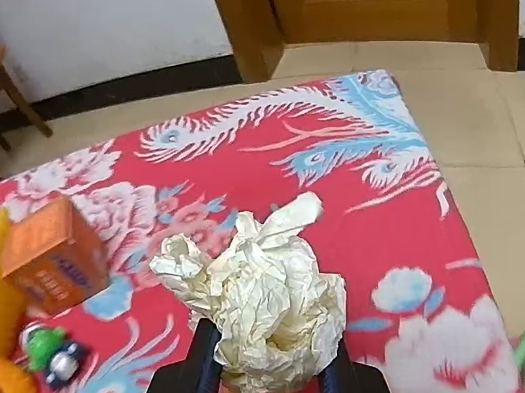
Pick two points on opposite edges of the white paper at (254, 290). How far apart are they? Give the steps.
Real size ≈ 4.8 cm
Edges: (235, 234), (290, 392)
Size in the image = sqrt((290 - 235)^2 + (392 - 234)^2) = 167 px
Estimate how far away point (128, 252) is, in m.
0.239
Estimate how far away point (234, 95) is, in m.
1.453
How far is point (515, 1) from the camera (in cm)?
96.9
